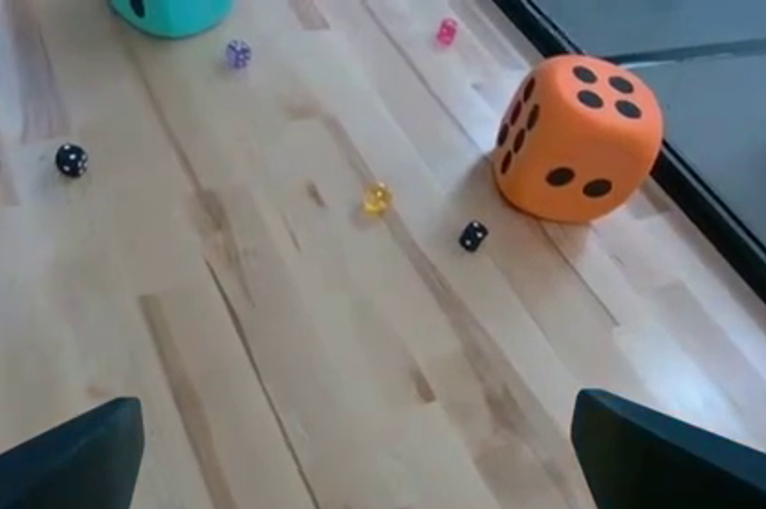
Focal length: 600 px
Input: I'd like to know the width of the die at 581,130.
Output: 99 mm
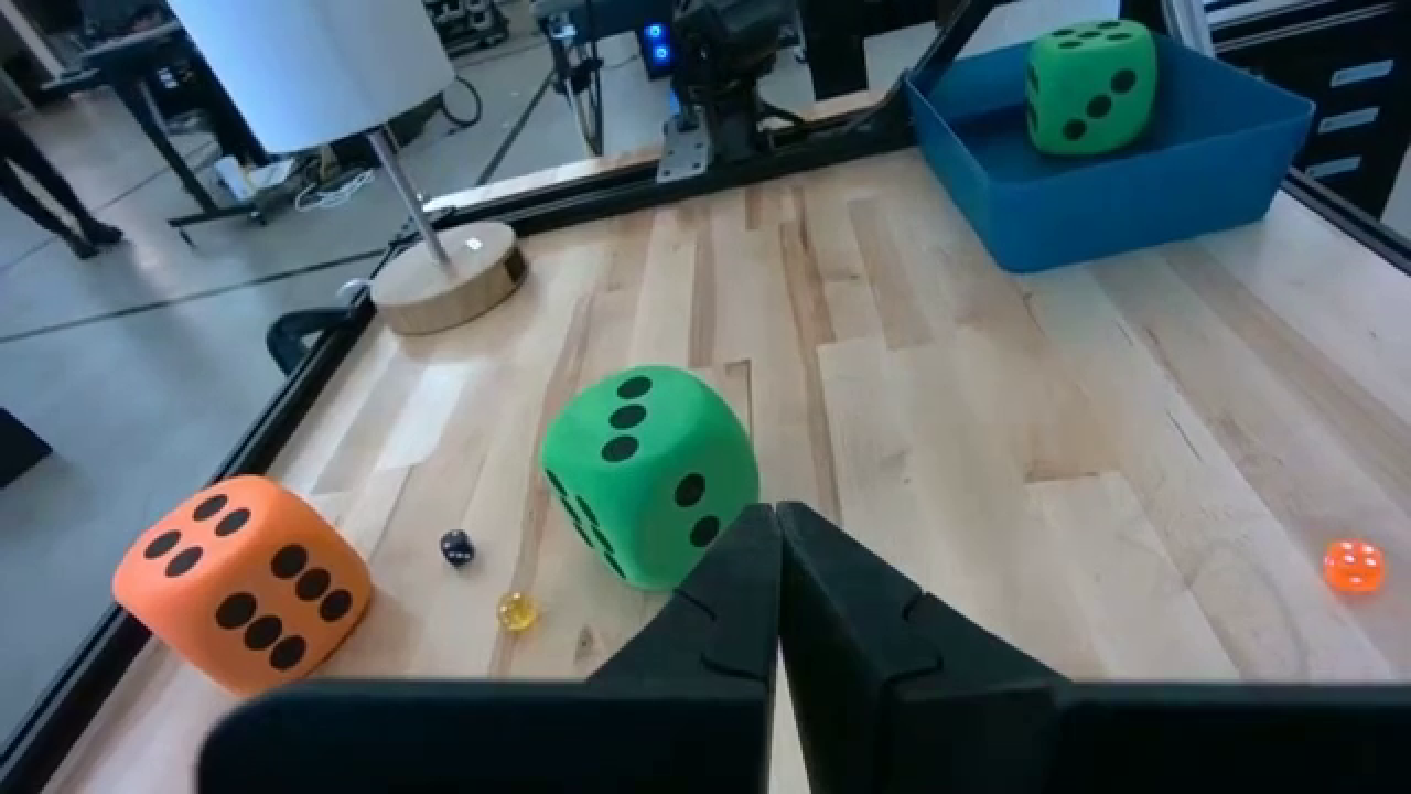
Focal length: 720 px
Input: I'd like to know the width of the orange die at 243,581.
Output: 105 mm
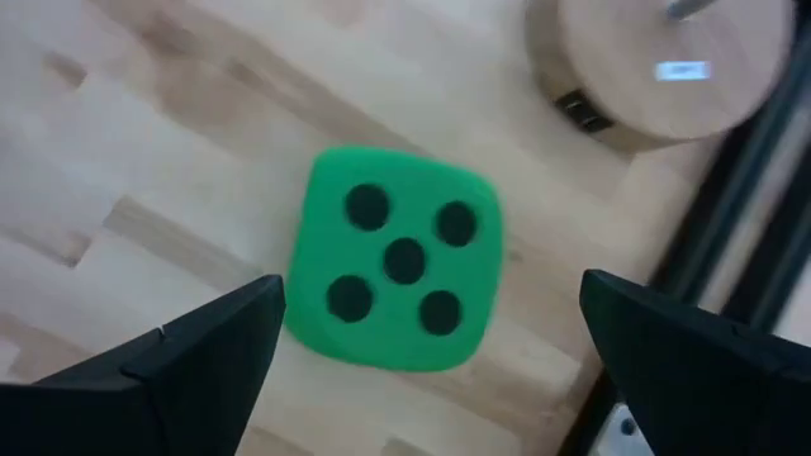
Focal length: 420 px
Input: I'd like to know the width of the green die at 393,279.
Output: 74 mm
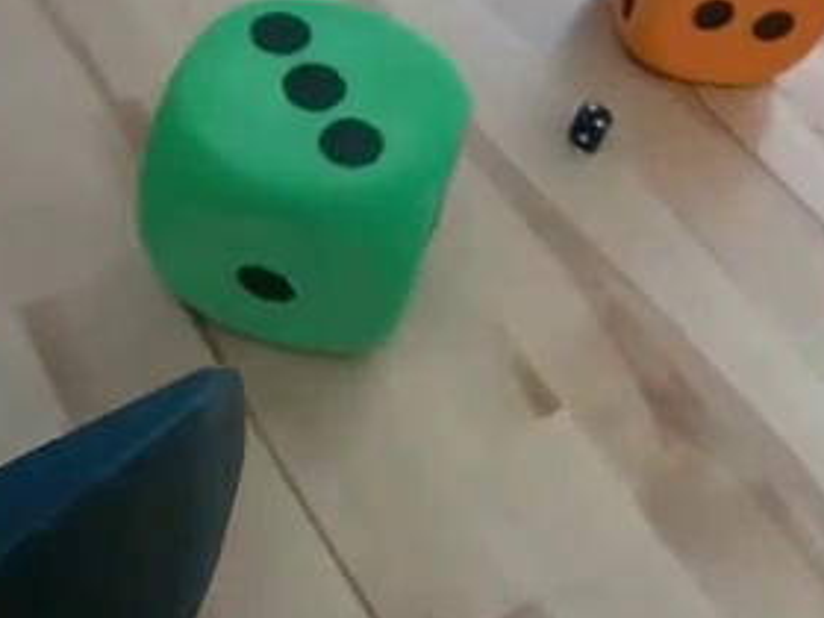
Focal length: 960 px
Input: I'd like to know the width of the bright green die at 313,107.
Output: 77 mm
